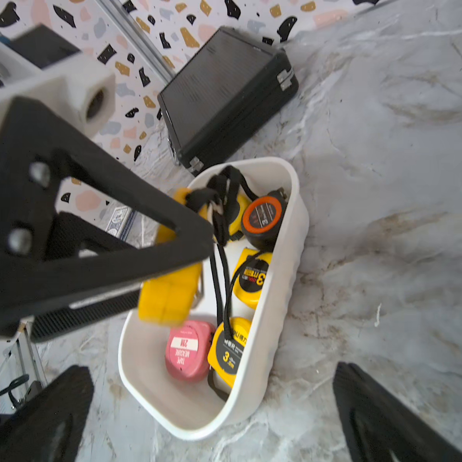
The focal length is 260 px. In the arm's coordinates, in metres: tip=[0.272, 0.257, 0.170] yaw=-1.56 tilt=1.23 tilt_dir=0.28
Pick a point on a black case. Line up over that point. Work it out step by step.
Black case: pixel (236, 82)
Where the gripper would land: (342, 417)
Offset right in the image ≈ -0.018 m
Offset up in the image ≈ 0.381 m
Image right, in the arm's axes = (cos(yaw), sin(yaw)) = (cos(-1.56), sin(-1.56)) = (0.011, -1.000)
Image up, in the arm's axes = (-sin(yaw), cos(yaw)) = (1.000, 0.011)
Move = offset right × image right + offset up × image up = -0.018 × (0.011, -1.000) + 0.381 × (1.000, 0.011) = (0.381, 0.022) m
New position = tip + move = (0.272, 0.257) + (0.381, 0.022) = (0.653, 0.279) m
Length of the move = √(0.381² + 0.022²) = 0.382 m
Lined up before the move (within 0.02 m)? 0.382 ≥ 0.02, so no
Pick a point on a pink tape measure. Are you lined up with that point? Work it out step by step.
Pink tape measure: pixel (189, 340)
Where the gripper would land: (342, 417)
Offset right in the image ≈ -0.129 m
Offset up in the image ≈ 0.066 m
Image right, in the arm's axes = (cos(yaw), sin(yaw)) = (cos(-1.56), sin(-1.56)) = (0.011, -1.000)
Image up, in the arm's axes = (-sin(yaw), cos(yaw)) = (1.000, 0.011)
Move = offset right × image right + offset up × image up = -0.129 × (0.011, -1.000) + 0.066 × (1.000, 0.011) = (0.065, 0.130) m
New position = tip + move = (0.272, 0.257) + (0.065, 0.130) = (0.337, 0.387) m
Length of the move = √(0.065² + 0.130²) = 0.145 m
Lined up (within 0.02 m)? 0.145 ≥ 0.02, so no
